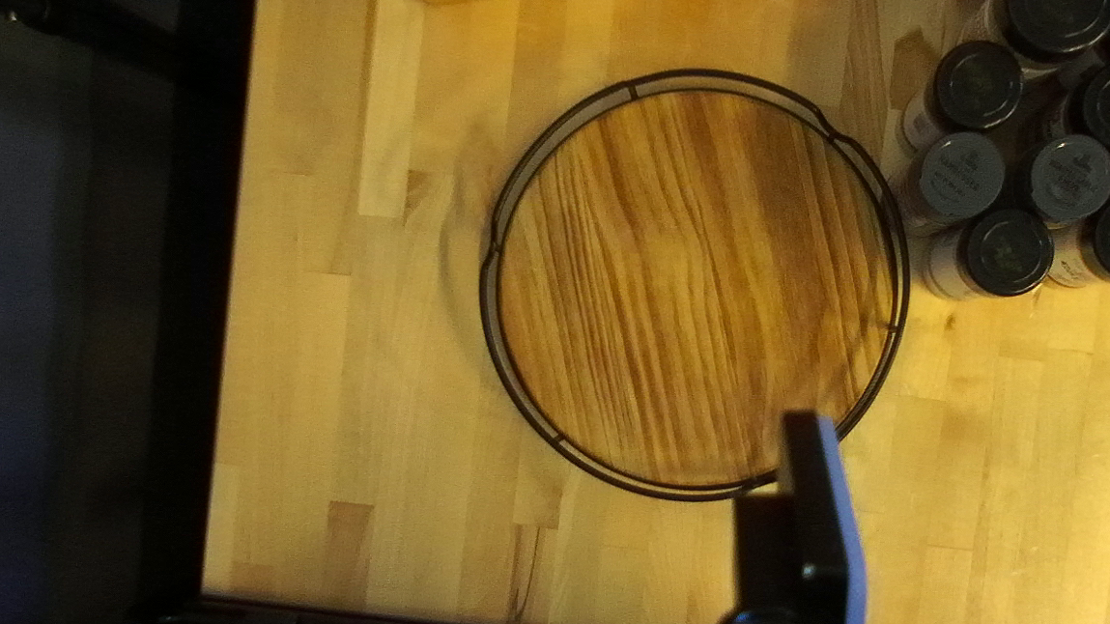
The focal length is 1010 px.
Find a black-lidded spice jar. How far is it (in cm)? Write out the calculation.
Location: (992, 253)
Edge pixels: (984, 214), (990, 295)
Span in the image = √((990 - 984)² + (295 - 214)²) = 81 px
Physical span ≈ 4.0 cm
Distance = focal length · physical span / span in the image = 1010 · 4.0 / 81 = 49.9 cm
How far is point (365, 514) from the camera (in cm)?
62.2
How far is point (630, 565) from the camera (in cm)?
62.0
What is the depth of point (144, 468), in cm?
78.4
